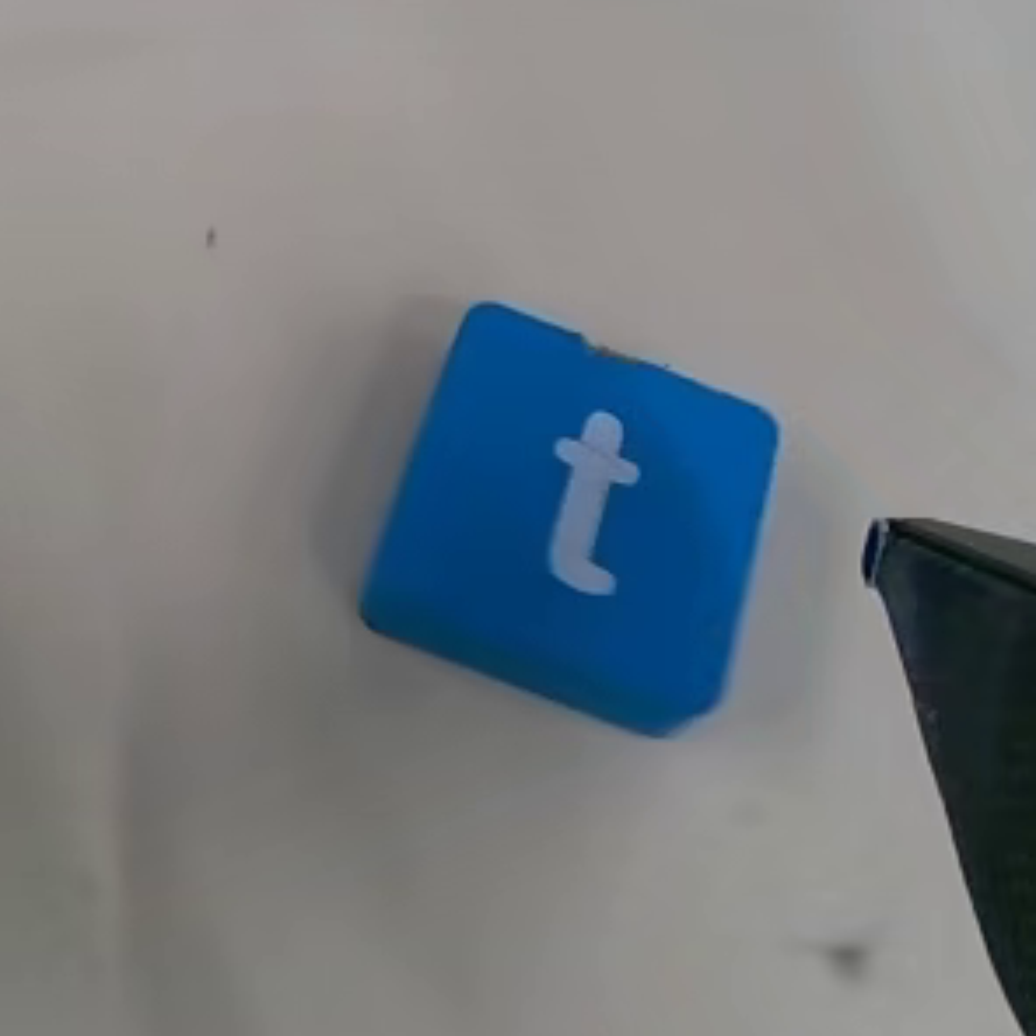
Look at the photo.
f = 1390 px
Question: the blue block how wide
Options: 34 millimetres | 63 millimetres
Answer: 34 millimetres

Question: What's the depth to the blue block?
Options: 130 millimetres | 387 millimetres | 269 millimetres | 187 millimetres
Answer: 130 millimetres

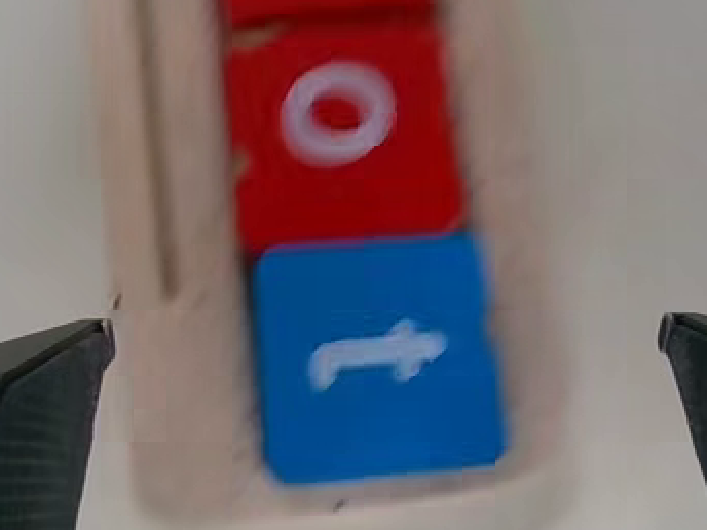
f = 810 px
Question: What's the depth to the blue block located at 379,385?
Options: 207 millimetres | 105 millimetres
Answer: 105 millimetres

